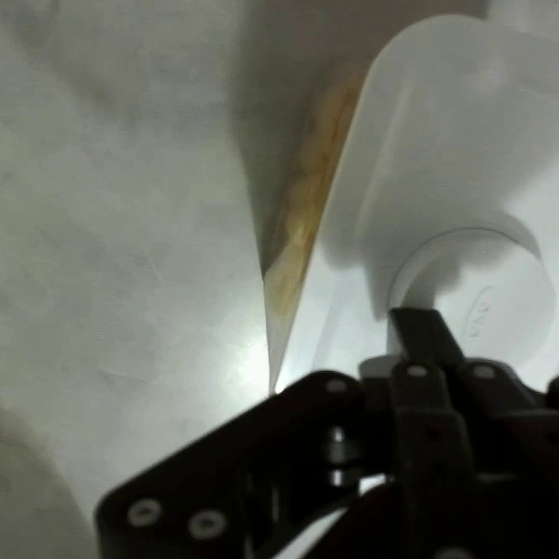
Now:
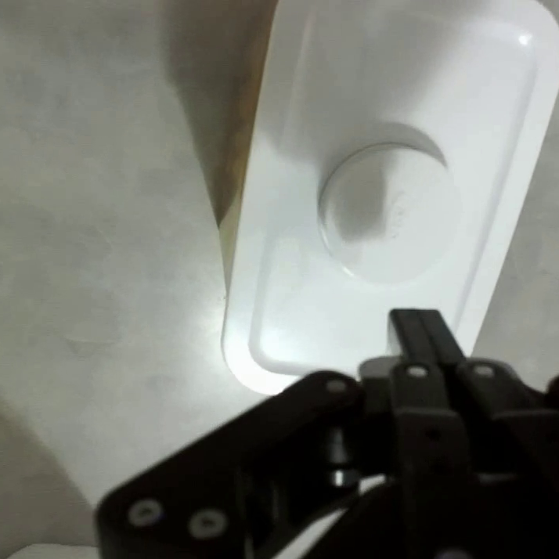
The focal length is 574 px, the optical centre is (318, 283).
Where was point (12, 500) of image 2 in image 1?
[20, 532]
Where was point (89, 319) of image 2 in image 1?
[127, 353]
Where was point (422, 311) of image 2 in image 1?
on the gripper
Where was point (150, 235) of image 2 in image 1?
[202, 272]
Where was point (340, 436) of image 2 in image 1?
on the gripper
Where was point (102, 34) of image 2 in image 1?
[183, 62]
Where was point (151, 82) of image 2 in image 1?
[225, 115]
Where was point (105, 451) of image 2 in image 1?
hidden
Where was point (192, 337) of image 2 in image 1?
[231, 383]
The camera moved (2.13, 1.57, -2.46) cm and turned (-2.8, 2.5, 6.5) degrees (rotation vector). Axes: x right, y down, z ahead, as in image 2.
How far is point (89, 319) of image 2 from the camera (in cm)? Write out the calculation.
Same point in image 1: (127, 353)
Lens distortion: small
Corrected for the turn = (127, 353) rotated by (2.8, -2.5, -6.5) degrees = (108, 348)
Parallax in y = 348 - 319 = 29 px
Pixels from centre = 348 - 283 = 65 px
Depth = (focal length * move down - pixels from centre * move ahead) / parallax = (574 * 1.57 - 65 * (-2.46)) / 29 = (901.18 - (-159.9)) / 29 = 1061.08 / 29 = 36.6 cm
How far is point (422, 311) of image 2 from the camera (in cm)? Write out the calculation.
Same point in image 1: it moves with the camera, so can't triangulate
Depth by eye ≈ 16.3 cm
